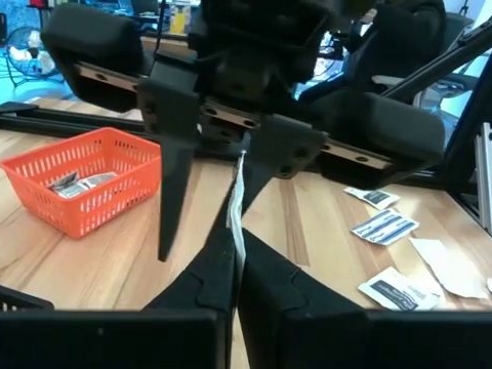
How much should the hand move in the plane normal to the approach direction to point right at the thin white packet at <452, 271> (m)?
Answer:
Right by 0.251 meters / down by 0.144 meters
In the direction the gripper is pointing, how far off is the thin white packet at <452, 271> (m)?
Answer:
0.198 meters
